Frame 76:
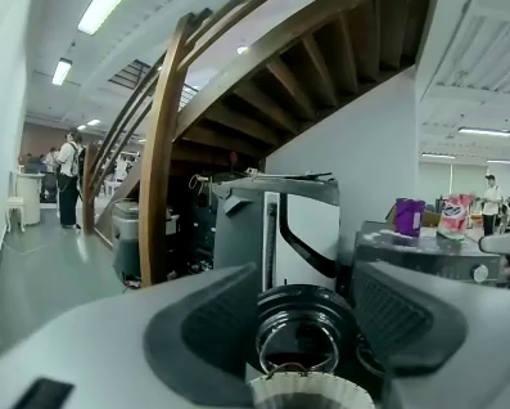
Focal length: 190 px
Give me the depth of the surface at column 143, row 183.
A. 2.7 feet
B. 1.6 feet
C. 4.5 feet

C. 4.5 feet

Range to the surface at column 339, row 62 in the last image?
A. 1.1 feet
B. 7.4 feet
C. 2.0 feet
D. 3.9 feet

D. 3.9 feet

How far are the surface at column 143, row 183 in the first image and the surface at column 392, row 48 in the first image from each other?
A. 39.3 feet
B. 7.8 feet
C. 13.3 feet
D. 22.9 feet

B. 7.8 feet

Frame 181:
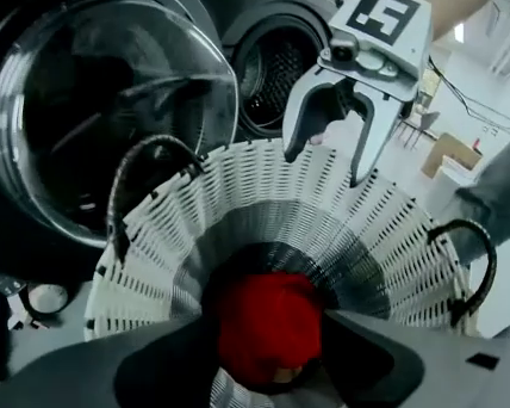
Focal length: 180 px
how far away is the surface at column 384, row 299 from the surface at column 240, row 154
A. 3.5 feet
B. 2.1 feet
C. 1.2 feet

C. 1.2 feet

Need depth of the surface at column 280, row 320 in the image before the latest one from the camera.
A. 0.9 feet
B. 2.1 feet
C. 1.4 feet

B. 2.1 feet

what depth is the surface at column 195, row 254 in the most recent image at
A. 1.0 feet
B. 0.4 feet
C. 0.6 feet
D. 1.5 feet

A. 1.0 feet

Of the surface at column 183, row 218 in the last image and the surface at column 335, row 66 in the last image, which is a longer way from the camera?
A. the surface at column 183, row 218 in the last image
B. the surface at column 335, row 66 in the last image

A. the surface at column 183, row 218 in the last image

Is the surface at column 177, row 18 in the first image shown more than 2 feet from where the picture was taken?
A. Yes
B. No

A. Yes

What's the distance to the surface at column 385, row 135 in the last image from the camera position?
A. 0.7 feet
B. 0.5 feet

B. 0.5 feet

